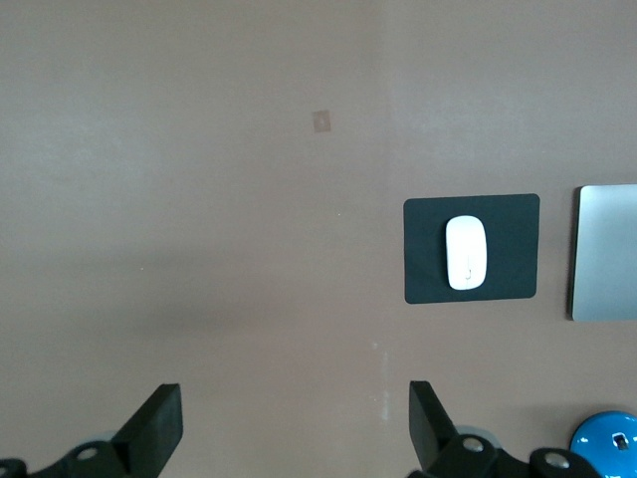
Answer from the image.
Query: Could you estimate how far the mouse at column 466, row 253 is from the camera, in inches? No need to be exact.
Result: Approx. 22 inches.
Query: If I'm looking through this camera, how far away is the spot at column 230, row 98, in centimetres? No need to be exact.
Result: Approx. 54 centimetres.
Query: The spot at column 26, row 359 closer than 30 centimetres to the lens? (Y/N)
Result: N.
